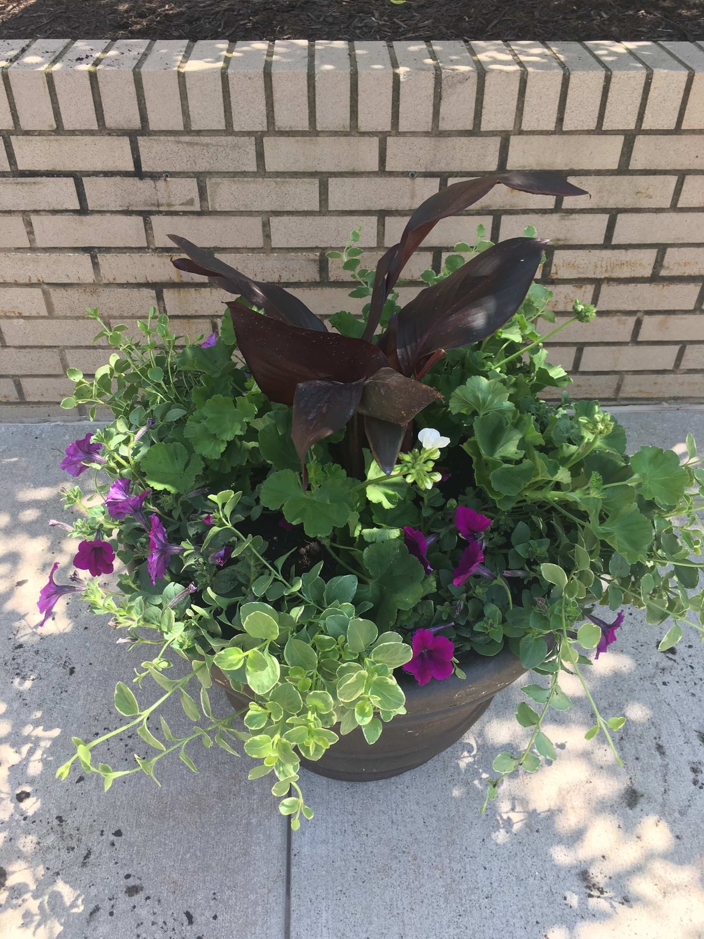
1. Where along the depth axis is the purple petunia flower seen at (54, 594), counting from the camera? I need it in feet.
5.0 feet.
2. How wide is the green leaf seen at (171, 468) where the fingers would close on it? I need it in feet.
0.3 feet.
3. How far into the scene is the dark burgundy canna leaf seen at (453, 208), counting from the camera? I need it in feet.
4.5 feet.
